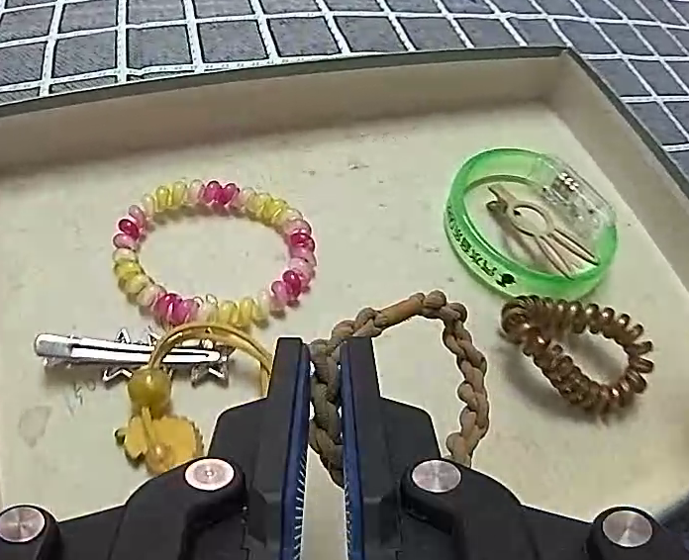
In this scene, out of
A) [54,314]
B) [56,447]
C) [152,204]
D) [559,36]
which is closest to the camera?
[56,447]

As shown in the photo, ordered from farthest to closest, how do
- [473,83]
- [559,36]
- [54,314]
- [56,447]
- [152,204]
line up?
[559,36] > [473,83] > [152,204] > [54,314] > [56,447]

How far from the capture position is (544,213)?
24.1 cm

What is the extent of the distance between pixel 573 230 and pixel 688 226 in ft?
0.186

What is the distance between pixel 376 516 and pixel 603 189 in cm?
24.8

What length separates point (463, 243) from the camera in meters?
0.230

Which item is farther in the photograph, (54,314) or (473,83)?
(473,83)

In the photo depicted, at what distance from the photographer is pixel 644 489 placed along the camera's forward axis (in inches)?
7.56

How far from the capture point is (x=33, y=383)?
0.180 meters

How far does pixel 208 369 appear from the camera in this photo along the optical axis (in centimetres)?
19.0

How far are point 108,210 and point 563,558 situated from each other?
20.5 cm

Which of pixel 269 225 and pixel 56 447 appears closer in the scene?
pixel 56 447

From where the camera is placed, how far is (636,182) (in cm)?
26.8

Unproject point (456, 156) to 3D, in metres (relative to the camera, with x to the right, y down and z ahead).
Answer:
(0.052, -0.055, 0.272)

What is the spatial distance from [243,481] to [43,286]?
0.512ft

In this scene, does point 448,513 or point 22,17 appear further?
point 22,17

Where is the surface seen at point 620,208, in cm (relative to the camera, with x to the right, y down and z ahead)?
(13.3, -3.2, 27.3)

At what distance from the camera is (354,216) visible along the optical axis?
0.241m

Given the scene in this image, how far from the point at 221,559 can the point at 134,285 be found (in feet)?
0.478

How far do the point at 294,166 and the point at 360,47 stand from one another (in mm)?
104

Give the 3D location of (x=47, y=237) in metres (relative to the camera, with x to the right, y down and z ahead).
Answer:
(-0.113, -0.014, 0.213)

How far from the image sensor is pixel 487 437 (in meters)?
0.196

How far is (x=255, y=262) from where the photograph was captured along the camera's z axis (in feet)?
0.725
